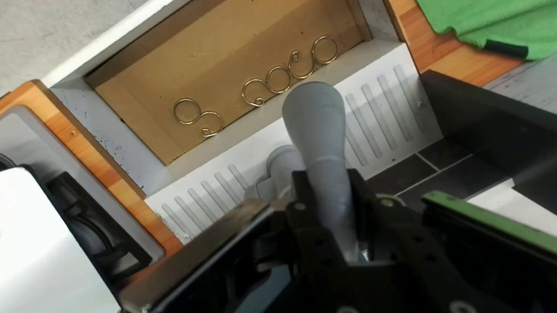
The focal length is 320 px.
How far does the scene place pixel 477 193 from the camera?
0.895ft

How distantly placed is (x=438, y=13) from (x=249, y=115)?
9.16 inches

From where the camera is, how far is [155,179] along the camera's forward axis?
0.40 m

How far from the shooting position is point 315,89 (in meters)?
0.18

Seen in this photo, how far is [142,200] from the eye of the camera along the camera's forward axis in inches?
13.97

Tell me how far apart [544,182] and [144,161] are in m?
0.40

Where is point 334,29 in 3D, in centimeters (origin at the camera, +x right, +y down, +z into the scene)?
(6.8, -15.6, 39.0)

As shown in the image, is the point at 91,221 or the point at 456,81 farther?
the point at 91,221

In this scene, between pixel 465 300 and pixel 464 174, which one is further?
pixel 464 174

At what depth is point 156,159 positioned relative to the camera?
1.427ft

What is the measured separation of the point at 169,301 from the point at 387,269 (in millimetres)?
61

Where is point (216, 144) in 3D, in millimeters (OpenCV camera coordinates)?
(-74, -15, 382)

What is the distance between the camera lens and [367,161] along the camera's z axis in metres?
0.36

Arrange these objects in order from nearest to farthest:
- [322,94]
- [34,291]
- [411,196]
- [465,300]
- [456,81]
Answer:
[465,300], [322,94], [456,81], [411,196], [34,291]

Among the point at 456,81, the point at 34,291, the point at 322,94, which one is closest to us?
the point at 322,94

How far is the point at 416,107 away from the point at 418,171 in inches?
2.67

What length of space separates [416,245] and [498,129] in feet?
0.67

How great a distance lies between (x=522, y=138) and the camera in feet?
0.74

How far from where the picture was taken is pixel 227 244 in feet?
0.34

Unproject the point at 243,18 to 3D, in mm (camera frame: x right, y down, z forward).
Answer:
(-41, -164, 375)

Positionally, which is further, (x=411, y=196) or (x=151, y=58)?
(x=151, y=58)

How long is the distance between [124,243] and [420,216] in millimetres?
319

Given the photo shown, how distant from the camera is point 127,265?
35.1cm
